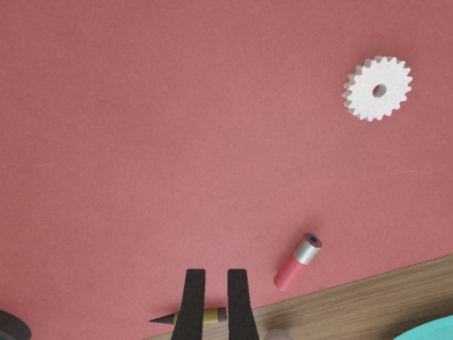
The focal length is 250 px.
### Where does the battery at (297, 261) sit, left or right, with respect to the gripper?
Right.

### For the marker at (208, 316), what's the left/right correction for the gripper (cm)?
Left by 1.4 cm.

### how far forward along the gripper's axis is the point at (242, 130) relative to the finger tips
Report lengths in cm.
10.4 cm.

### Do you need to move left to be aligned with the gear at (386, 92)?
No.

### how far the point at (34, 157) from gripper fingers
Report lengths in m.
0.180 m.

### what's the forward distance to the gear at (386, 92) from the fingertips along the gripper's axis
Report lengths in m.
0.093 m.

